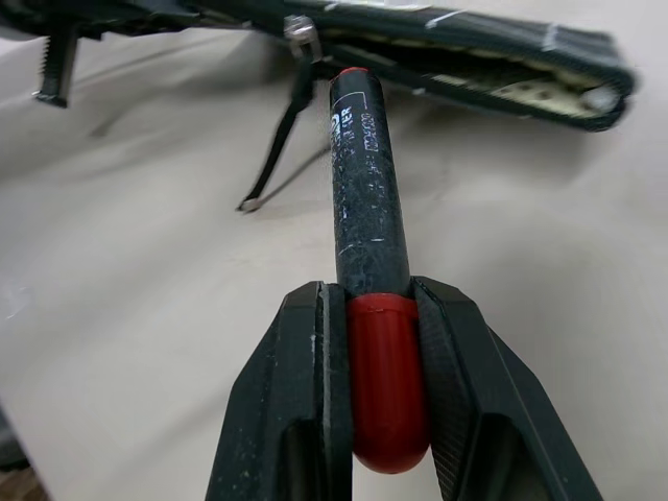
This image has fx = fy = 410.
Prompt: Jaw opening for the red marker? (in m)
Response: 0.016 m

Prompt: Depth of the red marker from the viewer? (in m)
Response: 0.097 m

